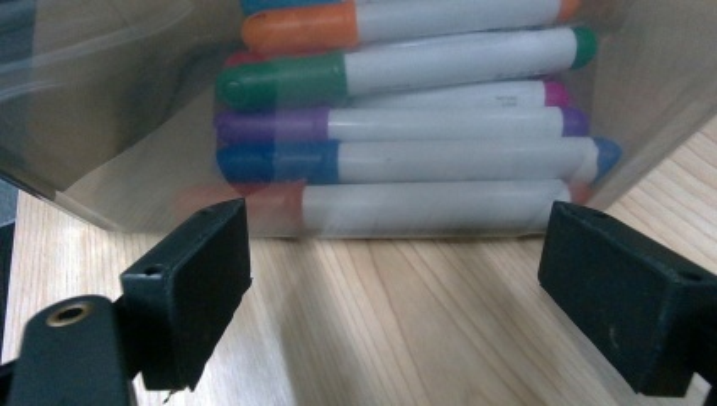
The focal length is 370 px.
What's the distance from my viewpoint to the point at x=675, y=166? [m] 0.132
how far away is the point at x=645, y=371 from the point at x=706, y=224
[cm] 8.7
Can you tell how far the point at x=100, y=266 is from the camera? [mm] 138
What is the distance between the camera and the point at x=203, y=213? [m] 0.084
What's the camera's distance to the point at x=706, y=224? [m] 0.119
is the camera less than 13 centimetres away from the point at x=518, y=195 Yes
